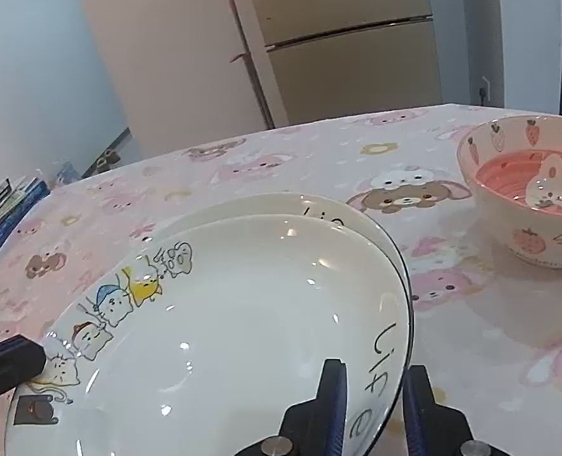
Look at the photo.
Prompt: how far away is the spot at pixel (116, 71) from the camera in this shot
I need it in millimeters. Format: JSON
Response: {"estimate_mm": 1733}

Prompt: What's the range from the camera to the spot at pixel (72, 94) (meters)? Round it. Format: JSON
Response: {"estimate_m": 2.99}

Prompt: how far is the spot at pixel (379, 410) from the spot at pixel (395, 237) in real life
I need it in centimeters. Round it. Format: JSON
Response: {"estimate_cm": 16}

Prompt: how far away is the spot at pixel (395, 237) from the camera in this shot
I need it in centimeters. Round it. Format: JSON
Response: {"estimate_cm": 25}

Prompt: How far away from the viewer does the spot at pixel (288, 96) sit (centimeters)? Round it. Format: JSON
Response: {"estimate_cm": 123}

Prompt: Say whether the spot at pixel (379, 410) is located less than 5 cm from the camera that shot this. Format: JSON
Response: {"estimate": false}

